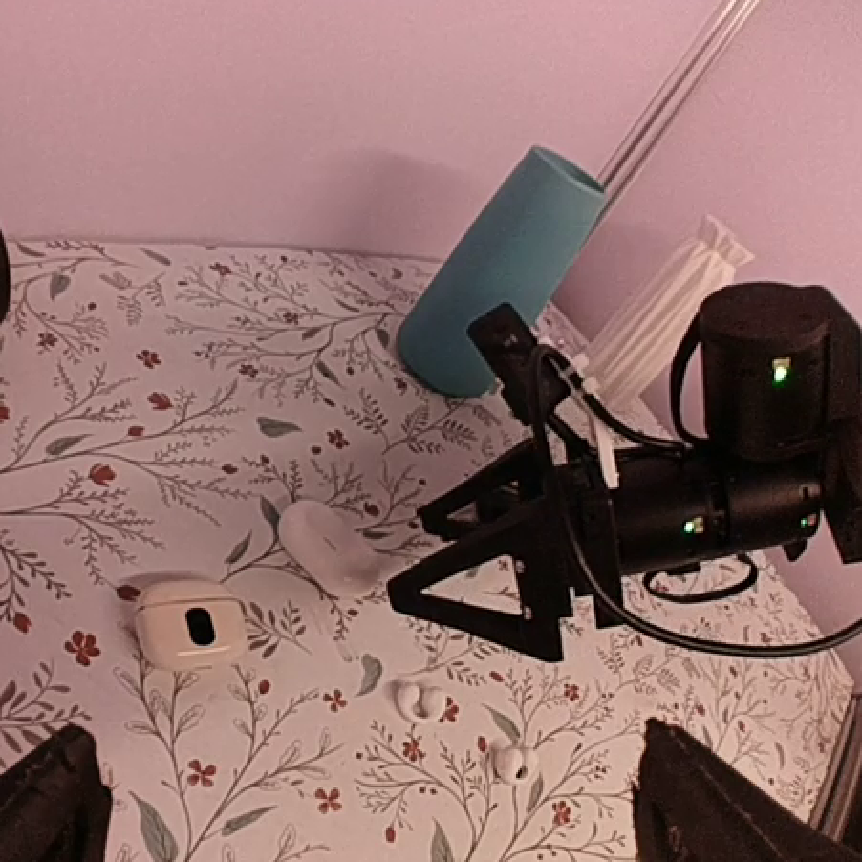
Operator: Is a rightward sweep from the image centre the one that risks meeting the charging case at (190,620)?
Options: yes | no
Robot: no
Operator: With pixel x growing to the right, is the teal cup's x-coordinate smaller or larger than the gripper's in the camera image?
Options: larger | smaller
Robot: larger
